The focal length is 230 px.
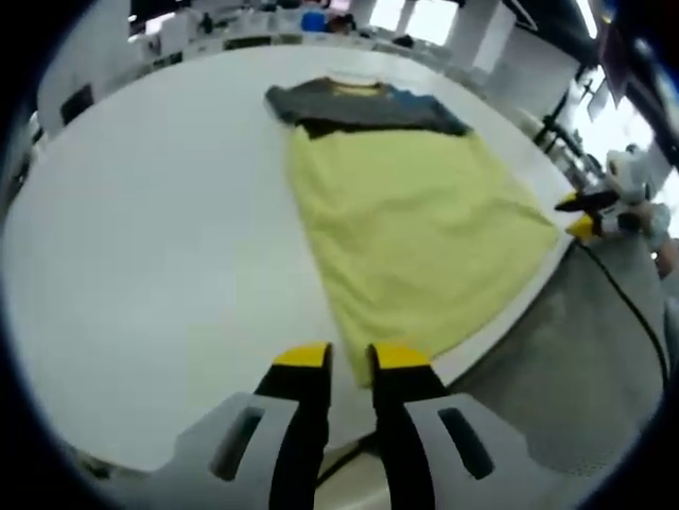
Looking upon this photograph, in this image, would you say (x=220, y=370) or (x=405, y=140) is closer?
(x=220, y=370)

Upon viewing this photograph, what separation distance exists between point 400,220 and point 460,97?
0.73 metres

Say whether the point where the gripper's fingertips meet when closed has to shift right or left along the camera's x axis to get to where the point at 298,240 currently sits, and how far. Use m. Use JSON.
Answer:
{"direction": "left", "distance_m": 0.032}

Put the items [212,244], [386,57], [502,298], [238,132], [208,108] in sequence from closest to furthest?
[212,244]
[502,298]
[238,132]
[208,108]
[386,57]

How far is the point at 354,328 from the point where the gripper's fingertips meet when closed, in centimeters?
0.8

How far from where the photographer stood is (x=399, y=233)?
0.562 feet

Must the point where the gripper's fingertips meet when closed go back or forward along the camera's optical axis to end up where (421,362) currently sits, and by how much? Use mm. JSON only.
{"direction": "back", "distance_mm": 38}

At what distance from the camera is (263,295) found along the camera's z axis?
131 mm

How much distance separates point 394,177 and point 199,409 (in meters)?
0.24

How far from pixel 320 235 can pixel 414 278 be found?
0.239 feet

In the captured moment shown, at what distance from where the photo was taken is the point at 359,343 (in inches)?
4.84

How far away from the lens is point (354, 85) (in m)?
0.36

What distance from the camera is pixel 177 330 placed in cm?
10.4

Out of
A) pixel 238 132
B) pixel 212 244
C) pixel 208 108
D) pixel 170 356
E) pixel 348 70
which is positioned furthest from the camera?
pixel 348 70

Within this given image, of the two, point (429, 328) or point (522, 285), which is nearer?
point (429, 328)

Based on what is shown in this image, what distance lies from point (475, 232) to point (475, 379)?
135mm

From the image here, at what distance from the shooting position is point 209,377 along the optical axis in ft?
0.31

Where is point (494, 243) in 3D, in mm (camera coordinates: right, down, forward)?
(148, -5, 193)

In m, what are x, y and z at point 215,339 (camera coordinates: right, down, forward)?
(-0.079, 0.053, 0.109)

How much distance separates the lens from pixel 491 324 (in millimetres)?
148

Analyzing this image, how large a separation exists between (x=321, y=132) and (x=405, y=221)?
14.8 cm

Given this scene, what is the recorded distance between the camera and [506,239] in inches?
7.95

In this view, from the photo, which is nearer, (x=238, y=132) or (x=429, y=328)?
(x=429, y=328)

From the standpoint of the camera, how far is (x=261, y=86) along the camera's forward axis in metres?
0.31

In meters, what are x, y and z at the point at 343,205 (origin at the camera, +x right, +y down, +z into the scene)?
(-0.004, -0.034, 0.171)

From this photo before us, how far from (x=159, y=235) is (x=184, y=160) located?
3.87 inches

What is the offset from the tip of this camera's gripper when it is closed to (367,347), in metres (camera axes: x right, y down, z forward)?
(0.014, 0.006, -0.003)
